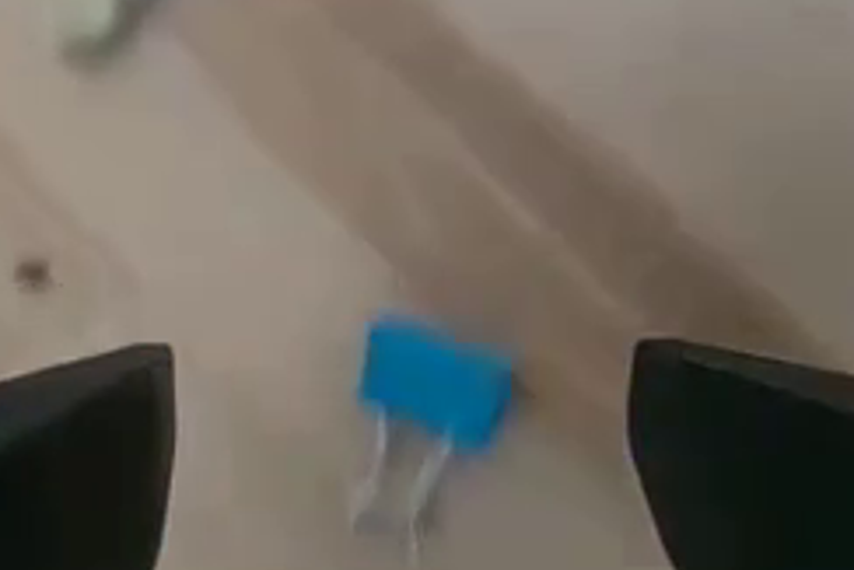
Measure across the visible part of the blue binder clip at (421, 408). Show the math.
Actual size ~ 2.3 cm
Edges: (375, 523), (450, 338)
Apparent size = sqrt((450 - 375)**2 + (523 - 338)**2) = 200 px
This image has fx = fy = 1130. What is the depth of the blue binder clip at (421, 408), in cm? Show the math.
Depth = focal length * actual size / apparent size = 1130 * 2.3 / 200 = 13.0 cm
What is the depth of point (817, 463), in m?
0.077
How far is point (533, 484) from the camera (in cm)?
11.9
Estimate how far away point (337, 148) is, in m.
0.125
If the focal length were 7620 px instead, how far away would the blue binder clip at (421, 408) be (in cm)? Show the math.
Depth = focal length * actual size / apparent size = 7620 * 2.3 / 200 = 87.6 cm
